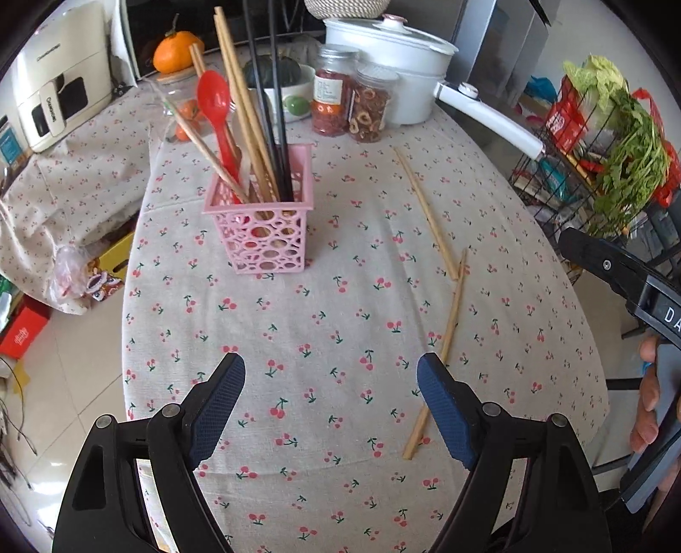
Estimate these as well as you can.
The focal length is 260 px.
Prompt: Okay, the spot at 366,248 versus the spot at 218,317: which one's closer to the camera?
Response: spot at 218,317

Prompt: Depth reading at the spot at 462,453 (cm)?
Response: 6.1

Prompt: depth of the spot at 375,240
(in cm)
Response: 28.3

Prompt: Find the depth of the spot at 453,318. (in cm)
Response: 24.4

